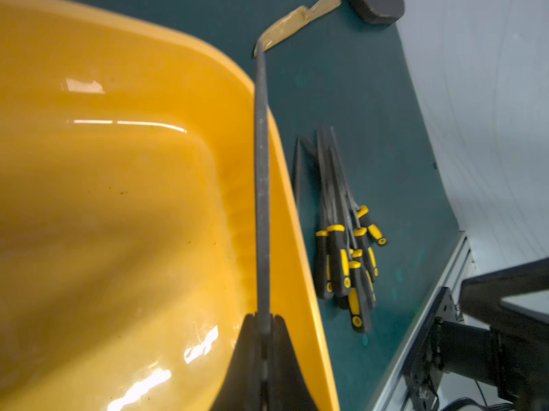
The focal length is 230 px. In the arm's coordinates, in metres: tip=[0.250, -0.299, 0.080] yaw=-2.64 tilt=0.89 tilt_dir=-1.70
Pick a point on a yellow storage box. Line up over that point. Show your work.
Yellow storage box: at (82, 213)
Going straight down, the gripper lands at: (200, 301)
Offset right in the picture ≈ -0.068 m
Offset up in the picture ≈ 0.049 m
Picture right, in the arm's axes = (cos(yaw), sin(yaw)) = (cos(-2.64), sin(-2.64)) = (-0.877, -0.481)
Picture up, in the arm's axes = (-sin(yaw), cos(yaw)) = (0.481, -0.877)
Move = offset right · picture right + offset up · picture up = -0.068 · (-0.877, -0.481) + 0.049 · (0.481, -0.877) = (0.083, -0.010) m
Target = tip + move = (0.250, -0.299) + (0.083, -0.010) = (0.333, -0.309) m
Length of the move = √(0.083² + (-0.010)²) = 0.084 m
Already lined up (within 0.02 m)? 0.084 ≥ 0.02, so no
